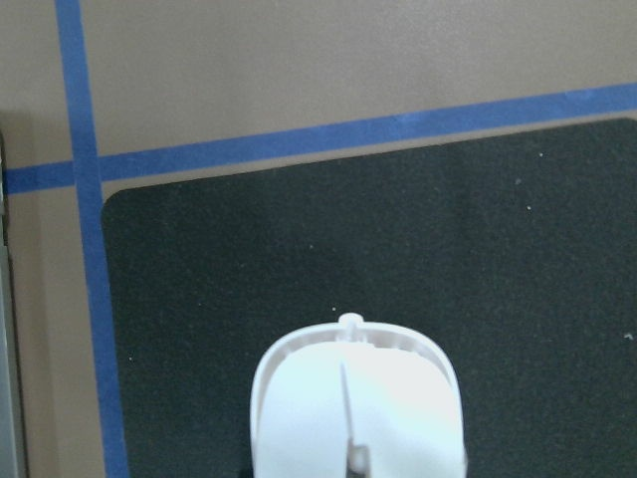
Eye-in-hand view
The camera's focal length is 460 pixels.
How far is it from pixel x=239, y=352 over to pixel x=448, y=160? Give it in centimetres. Somewhere around 10.7 centimetres.
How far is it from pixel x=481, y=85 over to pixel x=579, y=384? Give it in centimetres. Somewhere around 11.7 centimetres.
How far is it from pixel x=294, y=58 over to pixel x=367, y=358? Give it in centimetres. Somewhere around 11.5 centimetres.
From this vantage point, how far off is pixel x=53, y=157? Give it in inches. Approximately 7.2 inches.
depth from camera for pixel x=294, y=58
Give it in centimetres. Looks like 17.8 centimetres.
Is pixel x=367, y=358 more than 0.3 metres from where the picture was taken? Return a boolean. False
